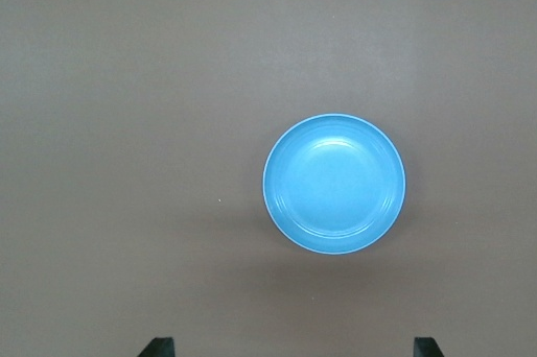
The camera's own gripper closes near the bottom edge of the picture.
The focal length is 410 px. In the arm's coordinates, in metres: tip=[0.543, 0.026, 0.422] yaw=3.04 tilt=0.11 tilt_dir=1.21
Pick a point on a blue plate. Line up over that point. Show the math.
Blue plate: pixel (334, 177)
Spot straight below the gripper: (321, 180)
Offset right in the image ≈ 0.019 m
Offset up in the image ≈ 0.003 m
Image right, in the arm's axes = (cos(yaw), sin(yaw)) = (cos(3.04), sin(3.04)) = (-0.995, 0.101)
Image up, in the arm's axes = (-sin(yaw), cos(yaw)) = (-0.101, -0.995)
Move = offset right × image right + offset up × image up = 0.019 × (-0.995, 0.101) + 0.003 × (-0.101, -0.995) = (-0.019, -0.001) m
New position = tip + move = (0.543, 0.026) + (-0.019, -0.001) = (0.524, 0.025) m
Distance to move = √((-0.019)² + (-0.001)²) = 0.019 m
Lined up already (within 0.02 m)? 0.019 < 0.02, so yes
